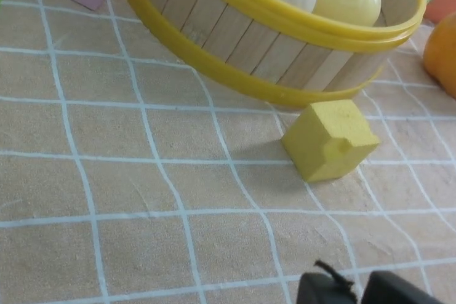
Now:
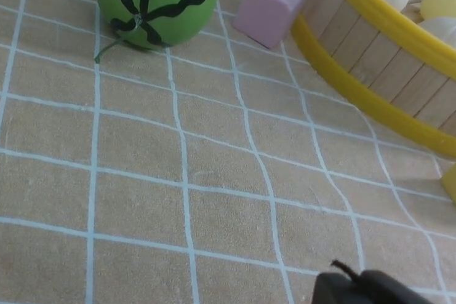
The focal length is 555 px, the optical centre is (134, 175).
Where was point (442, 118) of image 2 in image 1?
[279, 73]
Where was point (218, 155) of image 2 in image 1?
[30, 172]
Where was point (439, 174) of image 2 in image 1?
[280, 132]
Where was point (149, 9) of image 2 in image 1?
out of view
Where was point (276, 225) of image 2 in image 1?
[98, 247]
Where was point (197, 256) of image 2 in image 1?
out of view
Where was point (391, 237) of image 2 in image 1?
[226, 226]
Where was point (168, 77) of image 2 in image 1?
out of view
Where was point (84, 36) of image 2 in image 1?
out of view
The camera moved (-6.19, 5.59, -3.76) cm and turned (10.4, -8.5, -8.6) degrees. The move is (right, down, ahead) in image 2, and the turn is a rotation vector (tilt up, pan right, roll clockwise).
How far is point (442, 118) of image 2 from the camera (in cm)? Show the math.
In image 1: (279, 73)
Lens distortion: small
With the camera's turn undone = (279, 73) rotated by (-10.4, 8.5, 8.6) degrees = (375, 202)
Shift in y = 202 - 118 = 84 px
Pixels from centre = 202 - 175 = 27 px
Depth = (focal length × move down - pixels from centre × move ahead) / shift = (555 × 5.59 - 27 × (-3.76)) / 84 = (3102.45 - (-101.52)) / 84 = 3203.97 / 84 = 38.1 cm
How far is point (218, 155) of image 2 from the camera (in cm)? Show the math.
In image 1: (30, 172)
Lens distortion: small
With the camera's turn undone = (30, 172) rotated by (-10.4, 8.5, 8.6) degrees = (107, 263)
Shift in x = 107 - 218 = -111 px
Pixels from centre = 107 - 134 = -27 px
Depth = (focal length × move right - pixels from centre × move ahead) / shift = (555 × (-6.19) - (-27) × (-3.76)) / (-111) = (-3435.45 - 101.52) / (-111) = -3536.97 / (-111) = 31.9 cm
